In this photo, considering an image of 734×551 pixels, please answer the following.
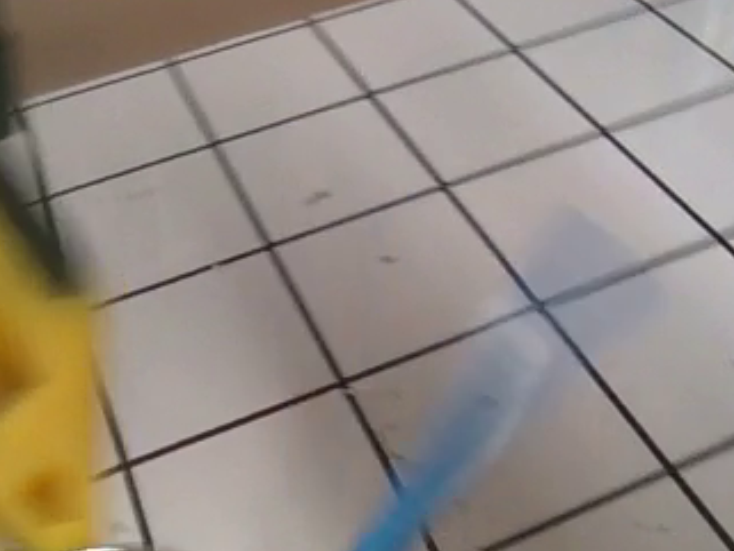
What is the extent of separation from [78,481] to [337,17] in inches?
22.35

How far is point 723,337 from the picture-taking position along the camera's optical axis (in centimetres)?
40.3

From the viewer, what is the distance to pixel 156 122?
1.818 feet

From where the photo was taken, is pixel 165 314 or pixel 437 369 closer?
pixel 437 369

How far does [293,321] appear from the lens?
0.428m

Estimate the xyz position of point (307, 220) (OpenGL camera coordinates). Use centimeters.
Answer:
(-3.2, 2.9, -47.9)

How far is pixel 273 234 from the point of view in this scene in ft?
1.555

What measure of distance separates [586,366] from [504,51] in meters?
0.258

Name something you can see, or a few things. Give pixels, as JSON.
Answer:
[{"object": "blue tag", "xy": [447, 451]}]

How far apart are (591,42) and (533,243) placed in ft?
0.627

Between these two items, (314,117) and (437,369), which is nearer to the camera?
(437,369)

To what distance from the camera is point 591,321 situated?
16.34 inches

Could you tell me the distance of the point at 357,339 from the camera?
1.369 ft

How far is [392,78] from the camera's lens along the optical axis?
0.570 meters

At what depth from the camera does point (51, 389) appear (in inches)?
3.76

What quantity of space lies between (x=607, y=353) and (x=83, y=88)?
1.249 ft

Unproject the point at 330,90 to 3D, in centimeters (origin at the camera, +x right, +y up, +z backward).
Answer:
(-2.3, 11.4, -56.6)

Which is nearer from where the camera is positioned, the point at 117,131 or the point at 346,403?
the point at 346,403
